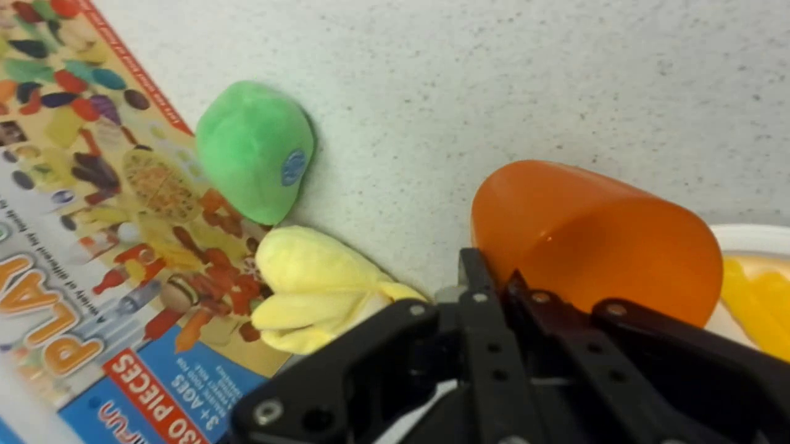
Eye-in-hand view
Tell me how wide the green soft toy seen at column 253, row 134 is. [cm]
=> Looks like 6.2 cm.
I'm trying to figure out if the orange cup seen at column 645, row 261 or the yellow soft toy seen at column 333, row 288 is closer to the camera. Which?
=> Going with the orange cup.
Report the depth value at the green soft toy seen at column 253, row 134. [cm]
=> Around 23.3 cm.
